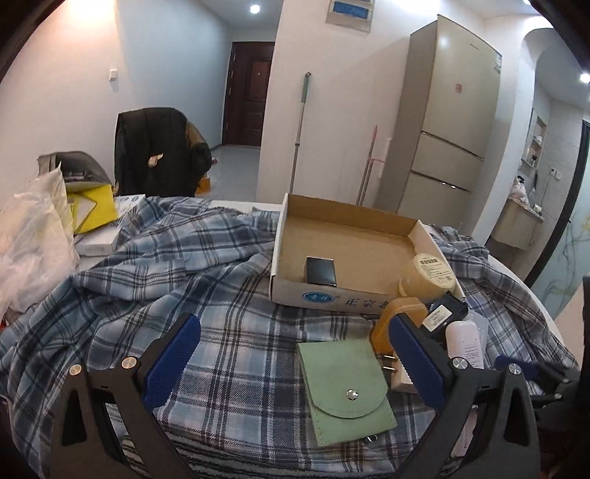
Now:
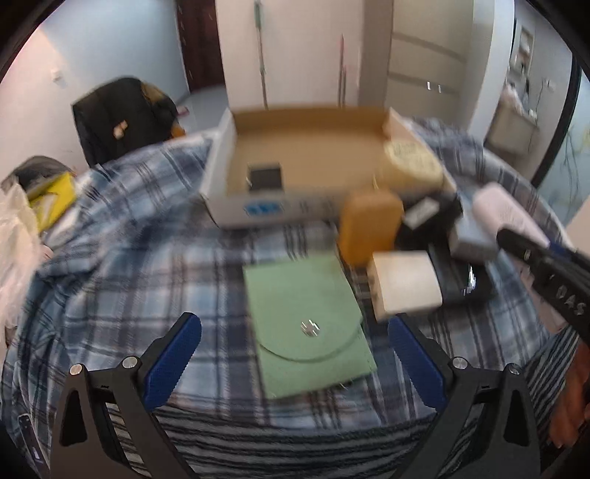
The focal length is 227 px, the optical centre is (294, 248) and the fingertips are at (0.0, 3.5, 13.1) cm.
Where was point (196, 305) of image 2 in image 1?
[249, 366]
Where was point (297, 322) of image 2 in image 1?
[341, 389]
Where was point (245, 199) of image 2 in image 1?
[306, 286]
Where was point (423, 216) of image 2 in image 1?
[438, 319]
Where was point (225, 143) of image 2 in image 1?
[282, 226]
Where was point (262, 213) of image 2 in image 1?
[315, 300]
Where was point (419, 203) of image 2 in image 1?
[436, 309]
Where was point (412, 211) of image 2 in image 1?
[431, 316]
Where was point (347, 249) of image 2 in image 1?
[380, 339]
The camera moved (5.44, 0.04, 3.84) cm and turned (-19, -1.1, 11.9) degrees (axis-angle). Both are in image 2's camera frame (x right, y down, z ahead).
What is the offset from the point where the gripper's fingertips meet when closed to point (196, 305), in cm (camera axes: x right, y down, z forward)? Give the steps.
Match in image 1: (249, 366)
Lens distortion: too large to triangulate
Depth by eye: about 15.9 cm
Right of the camera: about -7.5 cm
Down from the camera: about 4.4 cm
Offset = (right, down, depth) - fingertips = (-7.5, 4.4, 15.9) - (0.0, 3.5, 13.1) = (-7.5, 0.9, 2.8) cm
Between the fingers? no
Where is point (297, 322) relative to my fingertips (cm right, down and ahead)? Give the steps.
Match in image 1: (341, 389)
Lens distortion: too large to triangulate
Depth by eye: about 13.7 cm
Right of the camera = (x - centre x) * depth / focal length = (297 - 294) * 13.7 / 227 = 0.2 cm
Down from the camera = (y - centre y) * depth / focal length = (322 - 248) * 13.7 / 227 = 4.5 cm
Offset = (right, down, depth) - fingertips = (0.2, 4.5, 13.7) - (0.0, 3.5, 13.1) = (0.2, 1.0, 0.6) cm
Between the fingers? maybe
